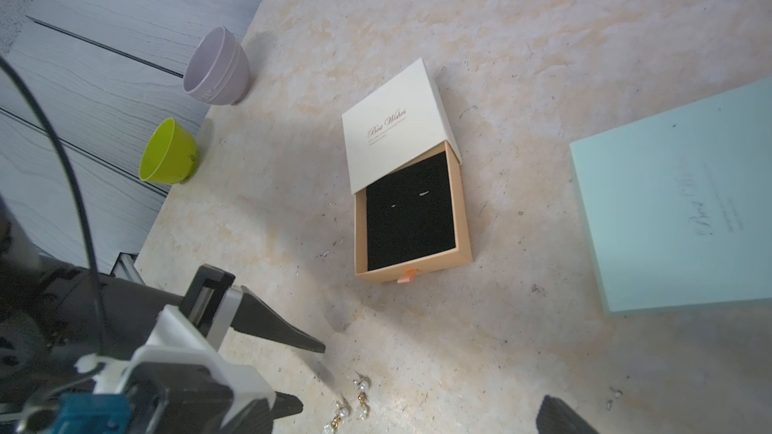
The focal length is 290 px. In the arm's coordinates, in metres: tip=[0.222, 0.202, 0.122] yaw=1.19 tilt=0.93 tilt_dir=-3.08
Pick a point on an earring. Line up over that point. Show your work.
Earring: pixel (361, 384)
Where the gripper would land: (495, 380)
Error right in the picture ≈ -0.108 m
Error up in the picture ≈ -0.007 m
Picture right, in the arm's axes = (cos(yaw), sin(yaw)) = (cos(1.19), sin(1.19)) = (0.372, 0.928)
Picture up, in the arm's axes = (-sin(yaw), cos(yaw)) = (-0.928, 0.372)
Move = error right · picture right + error up · picture up = -0.108 · (0.372, 0.928) + (-0.007) · (-0.928, 0.372) = (-0.034, -0.103) m
Goal = tip + move = (0.222, 0.202) + (-0.034, -0.103) = (0.188, 0.099) m
Distance to move = √((-0.034)² + (-0.103)²) = 0.108 m
Lined up to begin with (within 0.02 m)? 0.108 ≥ 0.02, so no
